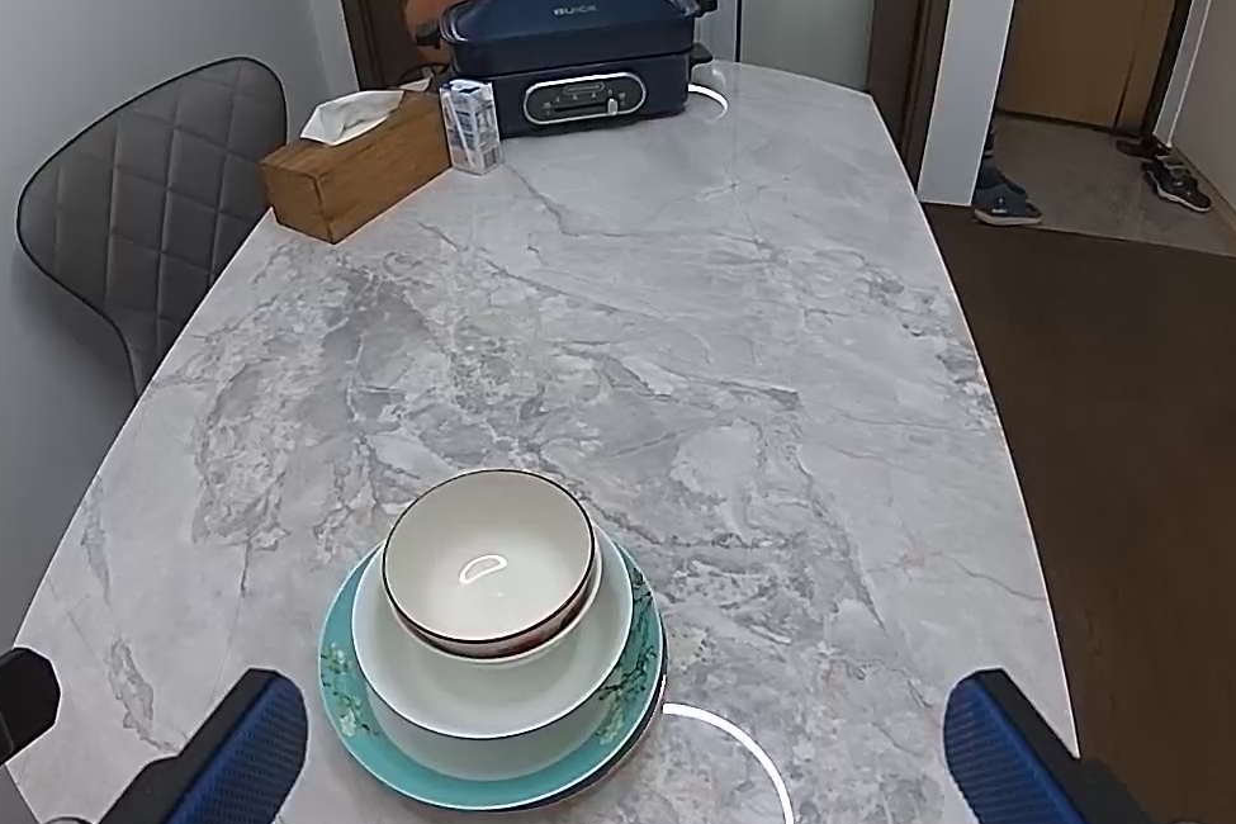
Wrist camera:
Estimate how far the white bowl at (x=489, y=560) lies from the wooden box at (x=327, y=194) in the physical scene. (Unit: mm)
542 mm
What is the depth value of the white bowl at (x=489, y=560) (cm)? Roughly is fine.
41 cm
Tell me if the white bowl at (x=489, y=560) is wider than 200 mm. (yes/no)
no
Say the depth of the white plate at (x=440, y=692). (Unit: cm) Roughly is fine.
38 cm
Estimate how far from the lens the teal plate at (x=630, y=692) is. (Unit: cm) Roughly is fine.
41 cm
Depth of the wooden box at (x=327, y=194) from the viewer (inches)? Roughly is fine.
30 in
